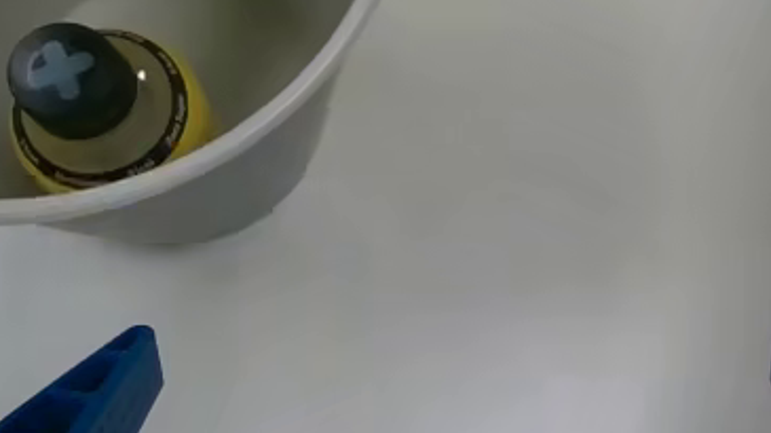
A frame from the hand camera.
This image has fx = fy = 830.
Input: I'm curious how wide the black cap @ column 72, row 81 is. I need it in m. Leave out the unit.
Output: 0.038
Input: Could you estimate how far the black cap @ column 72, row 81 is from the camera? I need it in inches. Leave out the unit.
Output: 9.9
